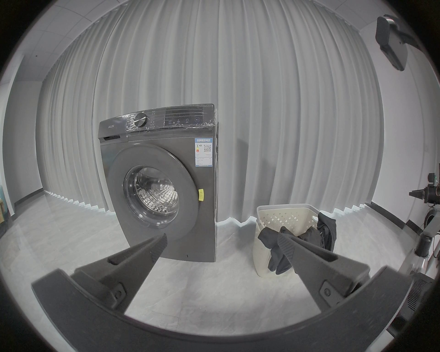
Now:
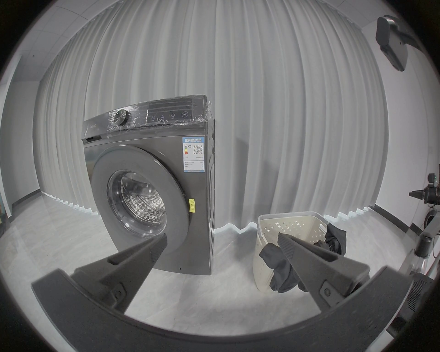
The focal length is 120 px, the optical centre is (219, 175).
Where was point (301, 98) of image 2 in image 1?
[296, 102]
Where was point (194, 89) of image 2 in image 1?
[199, 93]
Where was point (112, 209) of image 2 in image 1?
[127, 201]
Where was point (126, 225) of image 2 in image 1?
[140, 215]
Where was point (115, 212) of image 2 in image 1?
[129, 204]
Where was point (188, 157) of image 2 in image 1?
[199, 154]
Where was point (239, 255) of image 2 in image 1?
[240, 245]
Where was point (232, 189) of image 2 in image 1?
[234, 185]
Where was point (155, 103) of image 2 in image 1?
[171, 109]
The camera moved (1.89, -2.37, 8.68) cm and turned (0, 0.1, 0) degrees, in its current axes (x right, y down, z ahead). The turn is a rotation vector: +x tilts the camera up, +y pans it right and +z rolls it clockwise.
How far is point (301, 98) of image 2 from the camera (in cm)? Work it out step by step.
In image 1: (296, 102)
Lens distortion: too large to triangulate
Depth by eye ≈ 64.6 cm
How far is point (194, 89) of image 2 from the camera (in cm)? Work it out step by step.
In image 1: (199, 93)
Lens distortion: too large to triangulate
Depth by eye ≈ 67.9 cm
